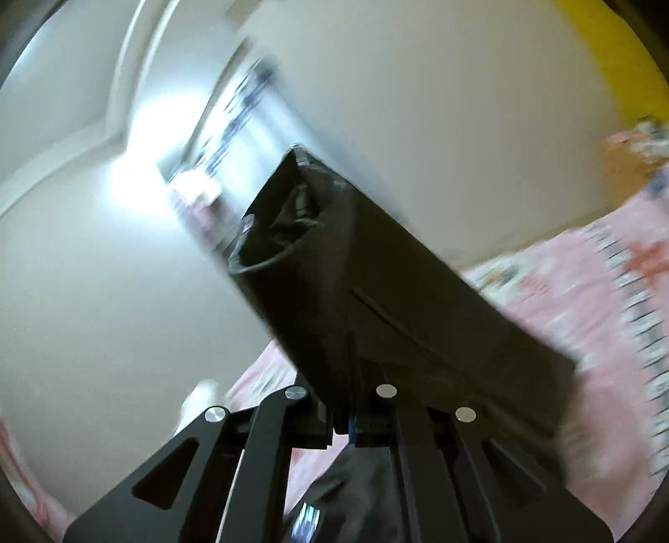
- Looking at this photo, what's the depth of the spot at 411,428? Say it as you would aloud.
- Six centimetres
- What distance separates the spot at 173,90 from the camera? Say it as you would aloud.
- Two hundred six centimetres
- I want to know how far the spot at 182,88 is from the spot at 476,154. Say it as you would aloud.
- Three hundred twenty-six centimetres
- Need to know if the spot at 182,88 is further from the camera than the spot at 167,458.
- Yes
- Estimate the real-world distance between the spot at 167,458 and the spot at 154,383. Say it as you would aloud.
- One hundred ninety-six centimetres
